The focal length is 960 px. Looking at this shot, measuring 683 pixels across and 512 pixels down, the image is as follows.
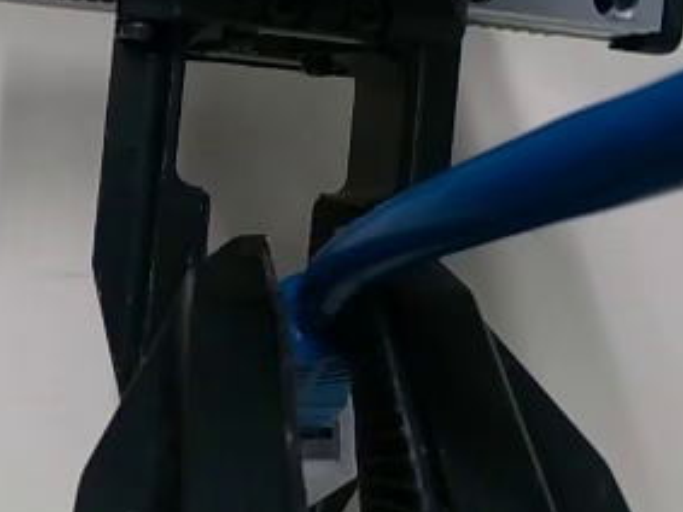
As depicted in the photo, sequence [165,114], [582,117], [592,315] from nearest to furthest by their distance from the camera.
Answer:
[582,117] < [165,114] < [592,315]

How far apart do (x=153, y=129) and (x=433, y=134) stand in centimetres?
3.7

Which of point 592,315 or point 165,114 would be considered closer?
point 165,114

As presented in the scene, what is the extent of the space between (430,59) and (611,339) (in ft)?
0.246

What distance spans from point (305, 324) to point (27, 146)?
0.338ft

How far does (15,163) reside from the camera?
0.544ft

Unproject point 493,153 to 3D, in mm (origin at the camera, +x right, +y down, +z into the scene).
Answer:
(10, -7, 62)

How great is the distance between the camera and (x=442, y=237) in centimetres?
6.7

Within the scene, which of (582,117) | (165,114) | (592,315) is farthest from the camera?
(592,315)

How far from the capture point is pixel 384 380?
74 mm

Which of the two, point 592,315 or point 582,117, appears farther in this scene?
point 592,315

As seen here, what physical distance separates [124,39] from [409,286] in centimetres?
6.4

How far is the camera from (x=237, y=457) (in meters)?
0.065

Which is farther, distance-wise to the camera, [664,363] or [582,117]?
[664,363]

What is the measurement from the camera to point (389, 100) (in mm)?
131

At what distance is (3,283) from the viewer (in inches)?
6.16

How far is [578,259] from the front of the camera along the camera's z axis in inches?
7.16

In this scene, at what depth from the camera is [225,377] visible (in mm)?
70

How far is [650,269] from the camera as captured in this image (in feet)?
0.608

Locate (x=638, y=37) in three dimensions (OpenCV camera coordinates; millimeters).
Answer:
(42, -31, 140)

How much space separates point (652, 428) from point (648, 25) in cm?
7.2

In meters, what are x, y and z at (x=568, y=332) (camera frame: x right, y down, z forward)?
(0.039, 0.013, 0.175)
